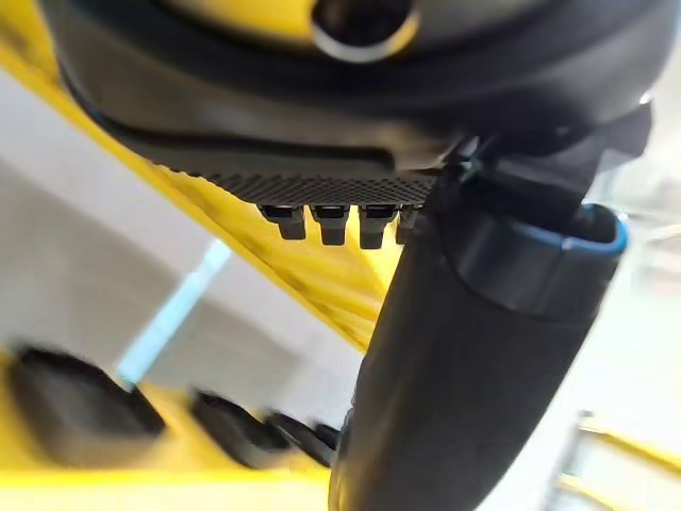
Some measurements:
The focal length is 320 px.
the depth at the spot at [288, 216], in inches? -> 5.4 inches
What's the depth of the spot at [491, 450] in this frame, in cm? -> 6.8 centimeters
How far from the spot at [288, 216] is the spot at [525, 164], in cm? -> 10.1 centimeters
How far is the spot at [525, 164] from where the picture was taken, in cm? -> 5.2 centimeters
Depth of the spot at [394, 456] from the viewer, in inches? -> 2.9 inches
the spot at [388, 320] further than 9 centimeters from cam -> No
